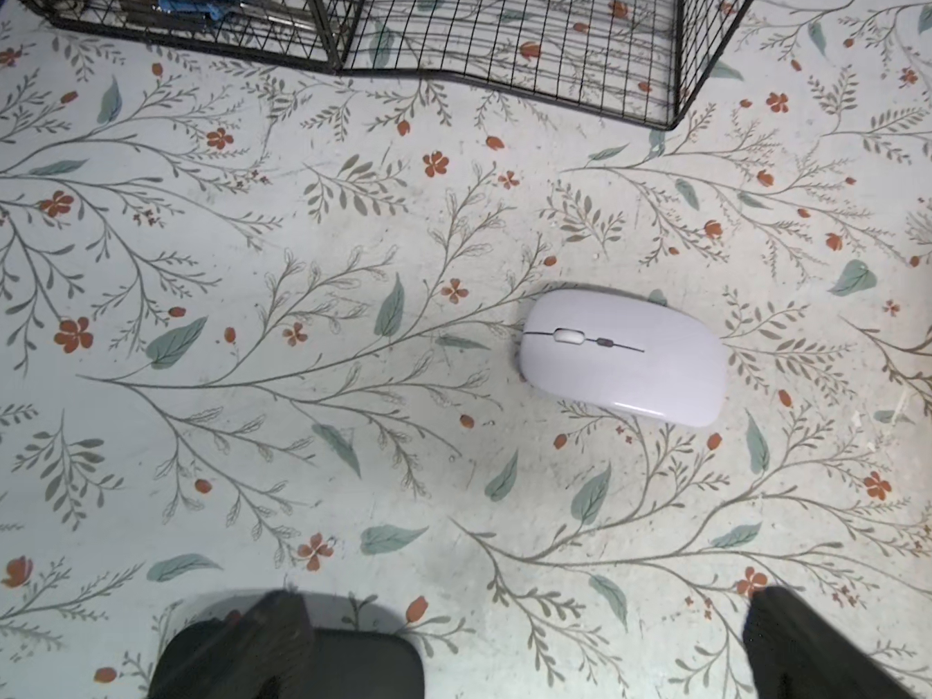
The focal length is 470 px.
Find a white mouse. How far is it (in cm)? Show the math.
Location: (616, 352)
Edges: (523, 331), (725, 377)
Size in the image = √((725 - 523)² + (377 - 331)²) = 207 px
Physical size ≈ 10.8 cm
Depth = focal length · physical size / size in the image = 470 · 10.8 / 207 = 24.5 cm
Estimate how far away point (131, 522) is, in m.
0.216
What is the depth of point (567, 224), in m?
0.279
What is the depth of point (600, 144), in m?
0.296
